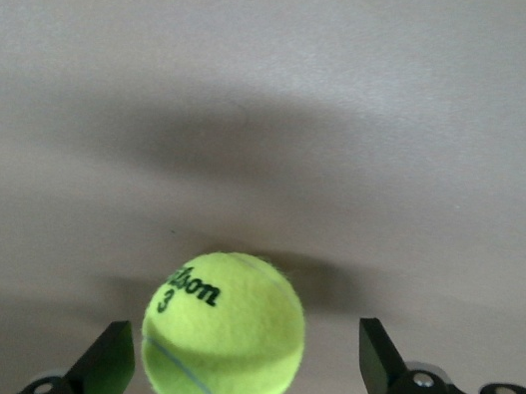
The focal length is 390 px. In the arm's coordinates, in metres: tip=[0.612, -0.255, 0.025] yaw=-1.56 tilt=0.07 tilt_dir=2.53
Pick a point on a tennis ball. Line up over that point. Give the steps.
Tennis ball: pixel (223, 327)
Where the gripper would land: (247, 337)
Error right in the image: about -0.007 m
Error up in the image: about 0.016 m
Image right, in the arm's axes = (cos(yaw), sin(yaw)) = (cos(-1.56), sin(-1.56)) = (0.011, -1.000)
Image up, in the arm's axes = (-sin(yaw), cos(yaw)) = (1.000, 0.011)
Move = error right * image right + error up * image up = -0.007 * (0.011, -1.000) + 0.016 * (1.000, 0.011) = (0.016, 0.007) m
New position = tip + move = (0.612, -0.255) + (0.016, 0.007) = (0.628, -0.248) m
Distance to move = sqrt(0.016^2 + 0.007^2) = 0.017 m
Lined up before the move (within 0.02 m)? 0.017 < 0.02, so yes
